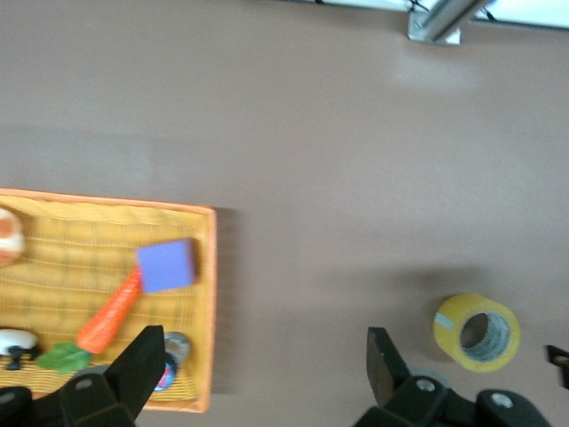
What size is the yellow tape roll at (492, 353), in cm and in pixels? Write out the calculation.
True span ≈ 10.6 cm
Edge pixels: (462, 366), (490, 299)
Span in the image = √((490 − 462)² + (366 − 299)²) = 73 px
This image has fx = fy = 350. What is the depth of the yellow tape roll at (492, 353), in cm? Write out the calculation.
Distance = focal length × true span ÷ span in the image = 350 × 10.6 ÷ 73 = 50.8 cm
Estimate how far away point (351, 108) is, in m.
0.530
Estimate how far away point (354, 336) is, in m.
0.543
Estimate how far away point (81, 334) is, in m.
0.480
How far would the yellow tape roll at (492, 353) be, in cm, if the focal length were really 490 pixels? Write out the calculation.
Distance = focal length × true span ÷ span in the image = 490 × 10.6 ÷ 73 = 71.2 cm
